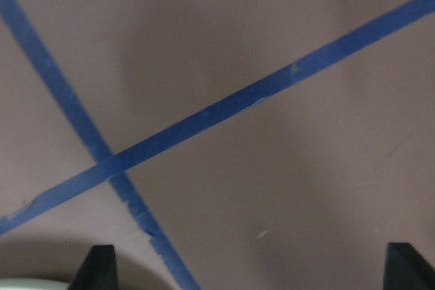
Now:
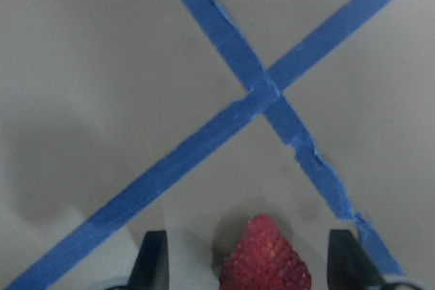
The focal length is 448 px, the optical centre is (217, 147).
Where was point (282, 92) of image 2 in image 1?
out of view
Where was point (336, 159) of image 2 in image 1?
out of view
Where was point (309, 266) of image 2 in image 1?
out of view
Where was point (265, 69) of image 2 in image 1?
out of view
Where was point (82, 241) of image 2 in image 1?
[416, 9]
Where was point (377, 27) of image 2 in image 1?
out of view
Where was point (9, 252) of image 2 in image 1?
[367, 2]
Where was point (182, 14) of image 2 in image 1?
out of view
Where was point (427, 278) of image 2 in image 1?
out of view
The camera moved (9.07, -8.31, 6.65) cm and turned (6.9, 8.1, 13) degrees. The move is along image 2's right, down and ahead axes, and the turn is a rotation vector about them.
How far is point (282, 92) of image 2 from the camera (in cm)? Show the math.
In image 1: out of view, so can't triangulate
Depth ~ 15.5 cm
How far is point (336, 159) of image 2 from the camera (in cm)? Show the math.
In image 1: out of view, so can't triangulate
Depth ~ 16.7 cm
